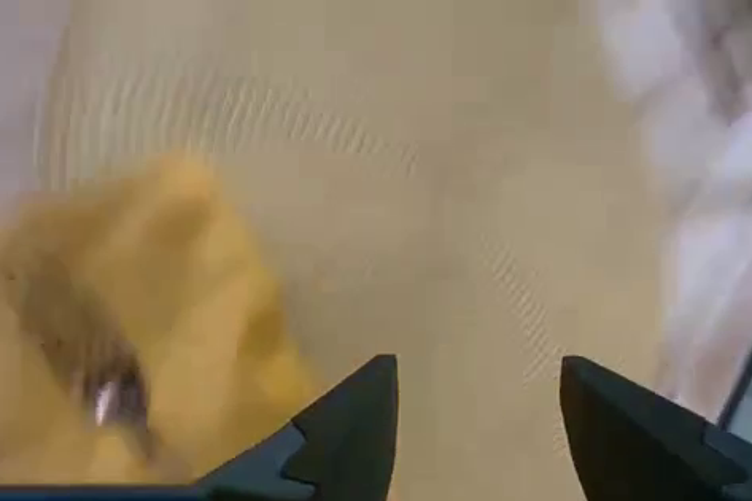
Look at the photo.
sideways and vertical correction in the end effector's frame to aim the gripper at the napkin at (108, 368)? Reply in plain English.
It's 5.2 inches left and 1.5 inches down.

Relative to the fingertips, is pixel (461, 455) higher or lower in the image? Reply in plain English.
In the image, pixel (461, 455) appears lower than the fingertips.

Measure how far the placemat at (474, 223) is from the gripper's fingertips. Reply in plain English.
About 8.1 inches straight-line.

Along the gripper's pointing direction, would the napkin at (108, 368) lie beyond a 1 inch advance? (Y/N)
Y

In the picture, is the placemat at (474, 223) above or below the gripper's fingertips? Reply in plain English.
In the picture, the placemat at (474, 223) is above the gripper's fingertips.

